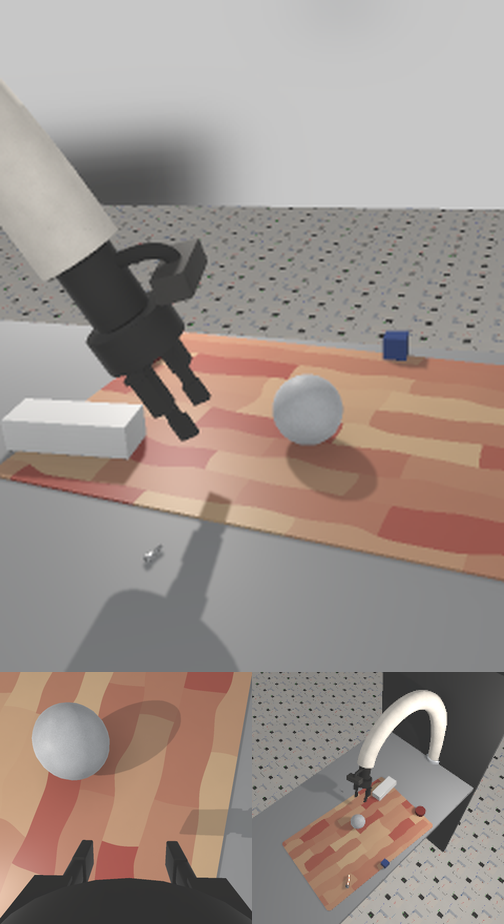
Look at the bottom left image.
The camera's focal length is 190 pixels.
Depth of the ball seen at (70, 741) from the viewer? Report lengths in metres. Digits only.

0.141

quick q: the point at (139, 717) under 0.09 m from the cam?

no

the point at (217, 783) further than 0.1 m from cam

yes

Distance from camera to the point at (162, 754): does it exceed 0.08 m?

yes

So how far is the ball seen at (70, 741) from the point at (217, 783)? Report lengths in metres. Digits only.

0.135

